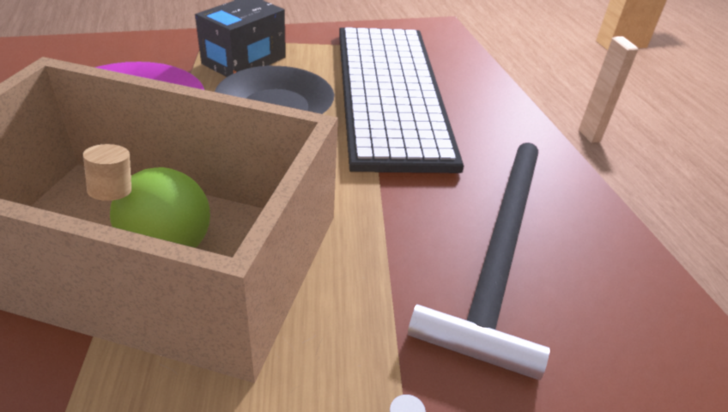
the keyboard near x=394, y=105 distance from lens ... 730 mm.
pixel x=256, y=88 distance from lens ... 759 mm.
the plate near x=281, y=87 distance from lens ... 767 mm.
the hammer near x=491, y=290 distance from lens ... 494 mm.
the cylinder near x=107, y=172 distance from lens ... 442 mm.
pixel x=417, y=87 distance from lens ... 769 mm.
